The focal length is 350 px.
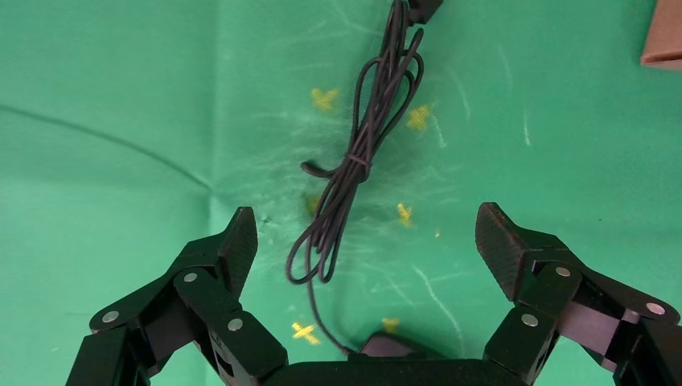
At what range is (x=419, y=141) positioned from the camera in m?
0.214

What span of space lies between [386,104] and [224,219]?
115mm

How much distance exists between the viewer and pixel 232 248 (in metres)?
0.120

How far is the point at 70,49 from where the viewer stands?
17.4 centimetres

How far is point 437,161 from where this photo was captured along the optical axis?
218mm

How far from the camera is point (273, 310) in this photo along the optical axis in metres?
0.227

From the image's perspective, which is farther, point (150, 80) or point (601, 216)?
point (601, 216)

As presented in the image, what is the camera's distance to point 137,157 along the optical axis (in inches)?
7.52

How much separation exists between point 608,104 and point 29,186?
0.348 meters

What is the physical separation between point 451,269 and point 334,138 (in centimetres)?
12.1

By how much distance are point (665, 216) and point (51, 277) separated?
1.349 ft

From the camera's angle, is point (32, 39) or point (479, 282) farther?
point (479, 282)

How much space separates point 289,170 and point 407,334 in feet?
0.470

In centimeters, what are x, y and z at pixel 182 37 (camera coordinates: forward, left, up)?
(18.0, 8.3, 8.2)

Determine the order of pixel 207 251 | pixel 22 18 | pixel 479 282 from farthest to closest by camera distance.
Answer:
pixel 479 282
pixel 22 18
pixel 207 251

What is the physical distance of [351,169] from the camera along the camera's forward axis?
20.6cm

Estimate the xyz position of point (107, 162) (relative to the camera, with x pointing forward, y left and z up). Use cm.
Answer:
(18.9, 12.8, 1.9)

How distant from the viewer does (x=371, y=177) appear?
0.704 feet

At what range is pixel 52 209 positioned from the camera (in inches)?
7.54

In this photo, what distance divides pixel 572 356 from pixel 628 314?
240 mm

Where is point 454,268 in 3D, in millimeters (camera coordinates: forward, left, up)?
(240, -76, -49)

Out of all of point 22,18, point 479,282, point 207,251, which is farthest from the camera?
point 479,282
